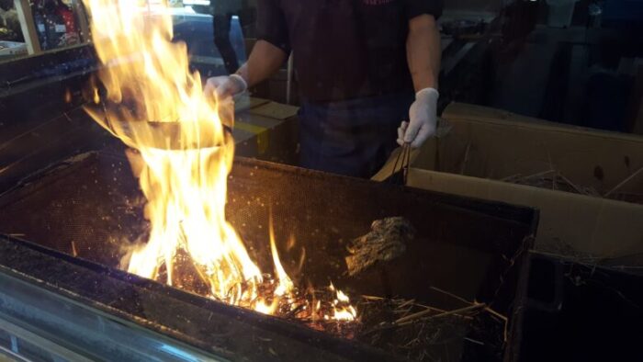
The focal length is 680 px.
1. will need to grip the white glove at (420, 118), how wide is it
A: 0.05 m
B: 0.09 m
B
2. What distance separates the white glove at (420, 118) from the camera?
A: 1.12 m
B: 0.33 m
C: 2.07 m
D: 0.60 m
C
